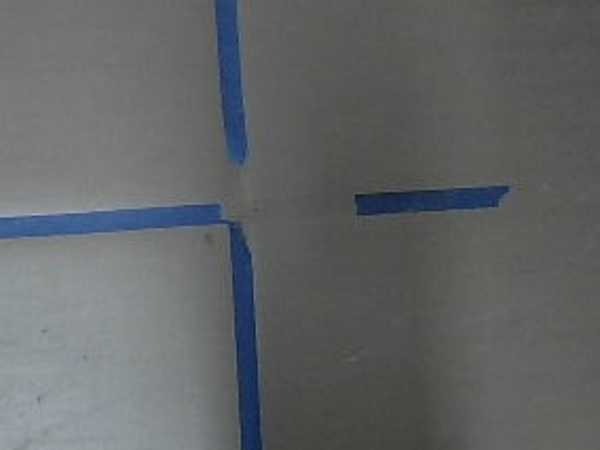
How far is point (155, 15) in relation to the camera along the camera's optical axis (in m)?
0.455

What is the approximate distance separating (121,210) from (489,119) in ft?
0.590

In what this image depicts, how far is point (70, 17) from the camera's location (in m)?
0.452

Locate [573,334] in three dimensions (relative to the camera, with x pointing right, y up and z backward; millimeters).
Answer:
(133, -54, -483)

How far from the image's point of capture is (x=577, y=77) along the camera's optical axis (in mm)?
475

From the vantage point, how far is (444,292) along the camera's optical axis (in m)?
0.476

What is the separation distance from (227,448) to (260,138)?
0.151m

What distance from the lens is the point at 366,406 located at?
47.5 cm

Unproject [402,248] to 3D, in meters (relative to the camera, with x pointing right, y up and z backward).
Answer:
(0.049, -0.011, -0.472)

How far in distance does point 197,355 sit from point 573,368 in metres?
0.184

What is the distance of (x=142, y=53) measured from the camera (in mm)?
456

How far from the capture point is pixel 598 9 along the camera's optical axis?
1.556ft

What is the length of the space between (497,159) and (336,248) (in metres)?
0.087

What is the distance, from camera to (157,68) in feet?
1.499

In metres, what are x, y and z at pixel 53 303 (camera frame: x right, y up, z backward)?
(-0.117, -0.037, -0.459)

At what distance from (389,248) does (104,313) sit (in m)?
0.140

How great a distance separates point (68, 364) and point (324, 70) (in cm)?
18.5

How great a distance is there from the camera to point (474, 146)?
1.551 feet
